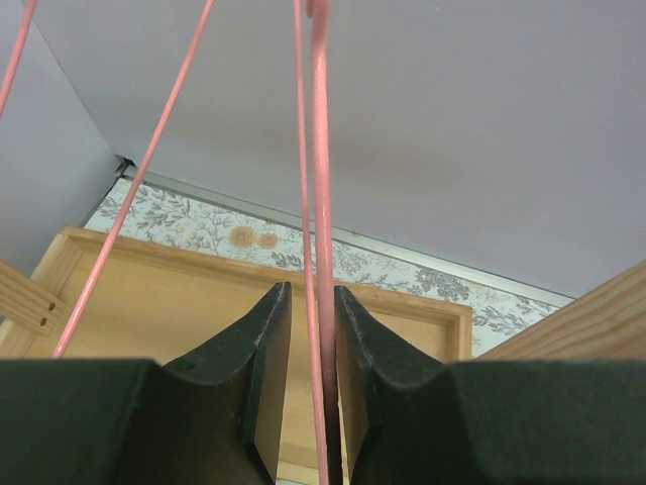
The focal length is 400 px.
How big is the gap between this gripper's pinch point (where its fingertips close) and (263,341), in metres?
0.061

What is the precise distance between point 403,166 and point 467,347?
0.238 m

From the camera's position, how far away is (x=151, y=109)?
55.5 centimetres

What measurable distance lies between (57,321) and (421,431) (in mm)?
612

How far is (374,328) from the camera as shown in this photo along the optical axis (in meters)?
0.098

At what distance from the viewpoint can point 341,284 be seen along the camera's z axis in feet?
1.757

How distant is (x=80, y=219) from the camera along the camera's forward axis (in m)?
0.648

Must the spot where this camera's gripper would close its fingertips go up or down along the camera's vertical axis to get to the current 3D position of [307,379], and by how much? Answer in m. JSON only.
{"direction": "down", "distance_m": 0.152}

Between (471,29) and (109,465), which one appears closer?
(109,465)

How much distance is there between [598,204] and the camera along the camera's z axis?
1.459 ft

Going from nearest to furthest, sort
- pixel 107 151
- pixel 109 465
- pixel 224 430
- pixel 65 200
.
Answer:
pixel 109 465, pixel 224 430, pixel 65 200, pixel 107 151

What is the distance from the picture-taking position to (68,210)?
0.617m

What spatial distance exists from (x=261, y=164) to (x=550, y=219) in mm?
389

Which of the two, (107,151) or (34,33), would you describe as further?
(107,151)

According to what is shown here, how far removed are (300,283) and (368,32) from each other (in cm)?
30.3

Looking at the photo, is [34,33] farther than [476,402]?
Yes

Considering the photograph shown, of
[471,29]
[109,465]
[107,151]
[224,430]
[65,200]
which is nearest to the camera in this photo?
[109,465]

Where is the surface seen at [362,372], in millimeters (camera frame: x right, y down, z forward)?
(9, 23, 72)

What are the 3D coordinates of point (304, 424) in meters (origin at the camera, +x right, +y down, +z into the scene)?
(-0.013, 0.217, 0.479)

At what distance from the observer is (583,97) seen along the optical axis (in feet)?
1.161

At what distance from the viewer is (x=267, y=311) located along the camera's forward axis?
111mm

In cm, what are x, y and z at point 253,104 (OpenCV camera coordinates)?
(-7.5, -17.4, 48.6)

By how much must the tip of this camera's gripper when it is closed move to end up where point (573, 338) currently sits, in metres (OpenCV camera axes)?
(0.159, 0.038, 0.089)

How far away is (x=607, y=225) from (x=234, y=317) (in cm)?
47.9

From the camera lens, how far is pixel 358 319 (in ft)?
0.343

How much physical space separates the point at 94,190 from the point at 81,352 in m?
0.284

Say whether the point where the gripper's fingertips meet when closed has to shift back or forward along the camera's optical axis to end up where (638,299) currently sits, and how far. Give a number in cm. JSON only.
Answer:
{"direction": "forward", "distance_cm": 4.4}
